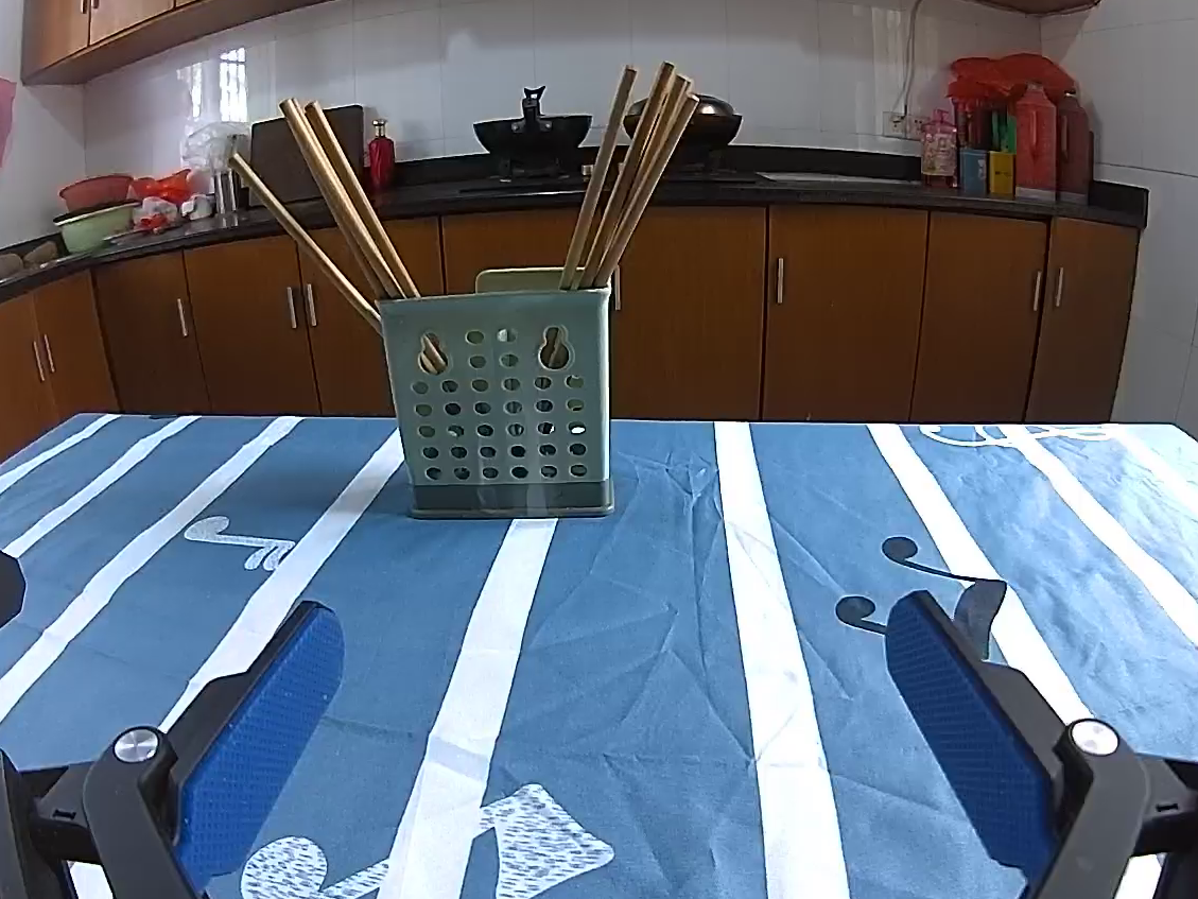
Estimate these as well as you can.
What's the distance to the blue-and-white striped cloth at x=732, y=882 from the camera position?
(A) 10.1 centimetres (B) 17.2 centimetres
(B) 17.2 centimetres
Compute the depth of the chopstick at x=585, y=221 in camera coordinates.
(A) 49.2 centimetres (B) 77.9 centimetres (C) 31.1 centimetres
(C) 31.1 centimetres
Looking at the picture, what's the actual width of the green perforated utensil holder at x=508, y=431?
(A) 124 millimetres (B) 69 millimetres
(A) 124 millimetres
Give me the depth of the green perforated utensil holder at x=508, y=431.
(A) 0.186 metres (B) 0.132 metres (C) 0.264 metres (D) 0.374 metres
(D) 0.374 metres
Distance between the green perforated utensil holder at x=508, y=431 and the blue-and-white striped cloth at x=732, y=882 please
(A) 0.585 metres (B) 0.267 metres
(B) 0.267 metres
